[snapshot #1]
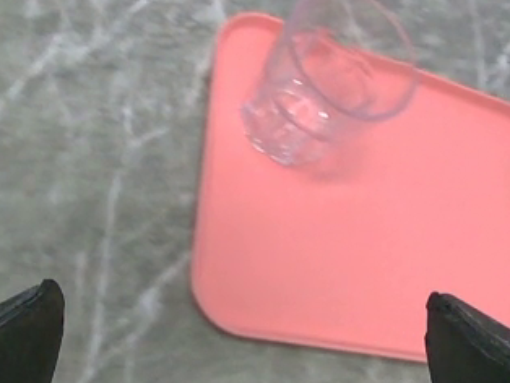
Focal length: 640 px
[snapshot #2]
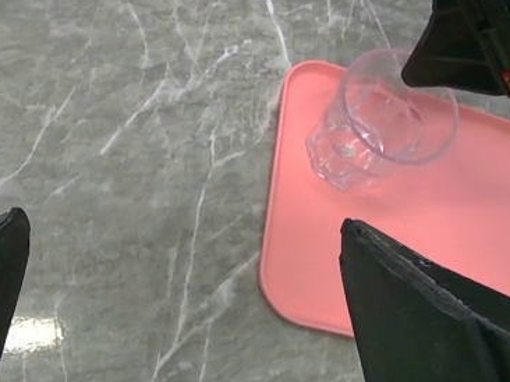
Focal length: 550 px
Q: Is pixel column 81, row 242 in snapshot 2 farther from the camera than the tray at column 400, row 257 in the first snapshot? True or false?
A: false
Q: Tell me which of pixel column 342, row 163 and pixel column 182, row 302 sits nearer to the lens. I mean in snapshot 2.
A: pixel column 182, row 302
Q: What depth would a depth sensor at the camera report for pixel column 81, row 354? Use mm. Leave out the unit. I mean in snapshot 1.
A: 329
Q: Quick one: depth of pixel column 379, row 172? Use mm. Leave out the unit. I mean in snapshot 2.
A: 444
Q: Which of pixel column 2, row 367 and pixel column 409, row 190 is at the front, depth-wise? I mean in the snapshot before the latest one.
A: pixel column 2, row 367
